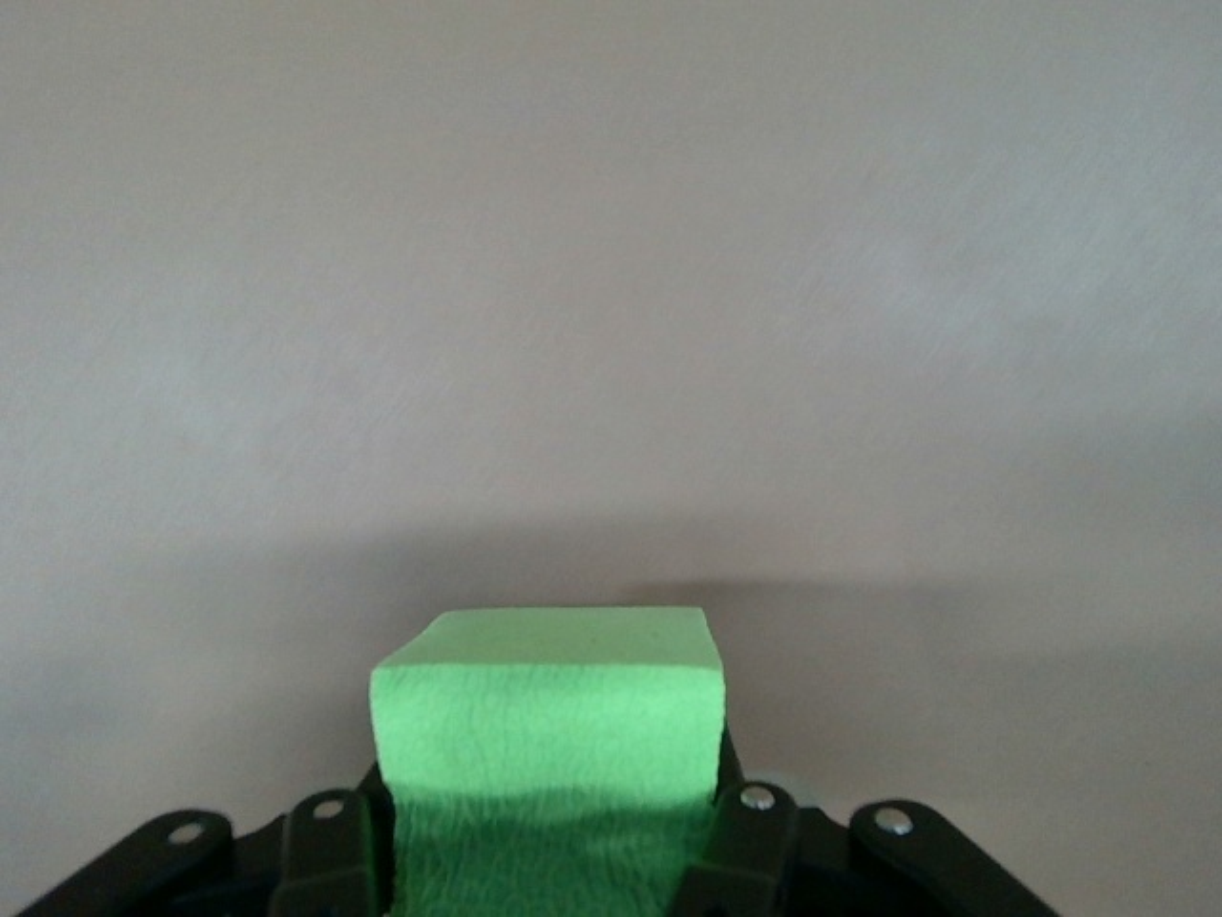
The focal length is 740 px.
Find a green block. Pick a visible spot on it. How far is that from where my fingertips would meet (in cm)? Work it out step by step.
Where the fingertips would meet: pixel (567, 730), depth ≈ 16.4 cm
Green block: pixel (548, 736), depth ≈ 11.3 cm
Ahead = object depth - fingertip depth = 11.3 - 16.4 = -5.1 cm
Right of the fingertips ≈ 0.1 cm
Down from the fingertips ≈ -1.8 cm
Distance = √(ahead² + right² + down²) = √((-5.1)² + 0.1² + (-1.8)²) = 5.4 cm
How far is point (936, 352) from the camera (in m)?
0.21
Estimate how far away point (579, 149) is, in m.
0.22
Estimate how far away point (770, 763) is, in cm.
22.0
